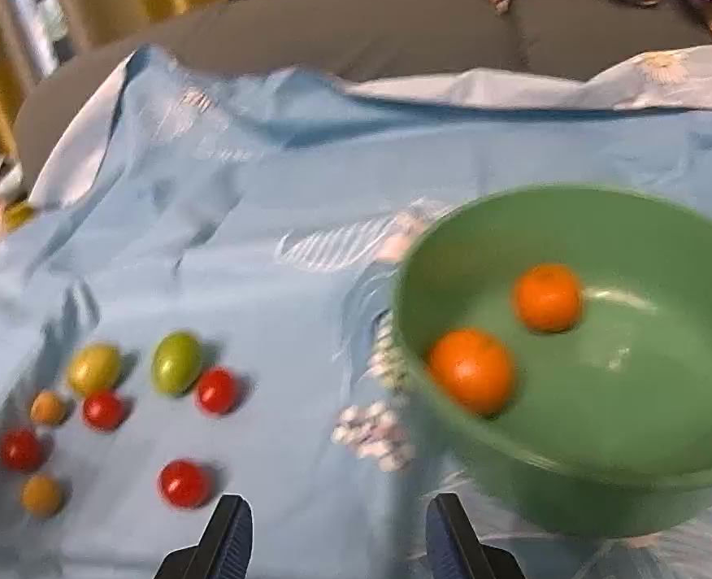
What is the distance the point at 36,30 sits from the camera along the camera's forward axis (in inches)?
35.46

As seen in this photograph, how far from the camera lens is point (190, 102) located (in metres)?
0.61

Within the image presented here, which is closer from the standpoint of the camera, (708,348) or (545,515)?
(545,515)

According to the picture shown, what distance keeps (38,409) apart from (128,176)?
371 mm

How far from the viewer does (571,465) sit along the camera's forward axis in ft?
0.46

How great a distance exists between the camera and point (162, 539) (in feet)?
0.73

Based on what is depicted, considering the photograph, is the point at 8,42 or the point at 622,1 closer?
the point at 622,1

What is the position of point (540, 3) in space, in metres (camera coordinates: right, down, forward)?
(0.228, -0.369, 0.527)

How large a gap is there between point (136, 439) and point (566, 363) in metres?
0.27

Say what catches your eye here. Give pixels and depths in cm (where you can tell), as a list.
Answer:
- green bowl (711, 471)
- blue flowered cloth (280, 243): 37.2 cm

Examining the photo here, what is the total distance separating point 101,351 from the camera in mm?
318

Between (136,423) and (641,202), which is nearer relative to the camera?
(641,202)

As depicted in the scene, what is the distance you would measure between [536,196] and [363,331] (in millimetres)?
132

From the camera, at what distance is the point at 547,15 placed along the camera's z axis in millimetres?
526

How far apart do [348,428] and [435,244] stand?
106 mm

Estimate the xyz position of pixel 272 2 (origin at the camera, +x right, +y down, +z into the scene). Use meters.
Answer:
(-0.109, -0.405, 0.609)

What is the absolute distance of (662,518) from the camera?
150mm

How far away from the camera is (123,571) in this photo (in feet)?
0.65
